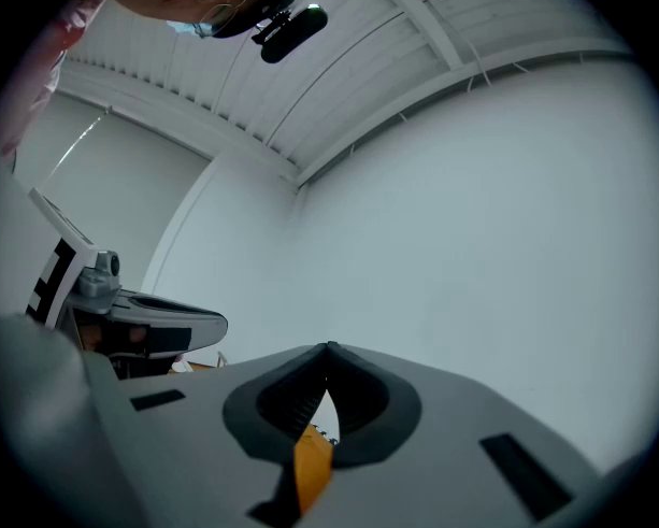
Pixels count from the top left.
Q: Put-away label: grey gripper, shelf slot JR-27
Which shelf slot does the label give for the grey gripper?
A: JR-27
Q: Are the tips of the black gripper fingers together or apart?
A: The tips of the black fingers are together.
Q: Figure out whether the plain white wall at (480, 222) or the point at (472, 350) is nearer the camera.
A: The point at (472, 350).
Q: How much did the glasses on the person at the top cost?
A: Can't tell from the photo.
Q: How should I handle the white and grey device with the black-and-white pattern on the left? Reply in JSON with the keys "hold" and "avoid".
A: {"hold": "grip it firmly by its solid body", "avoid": "scratching or covering the black-and-white pattern"}
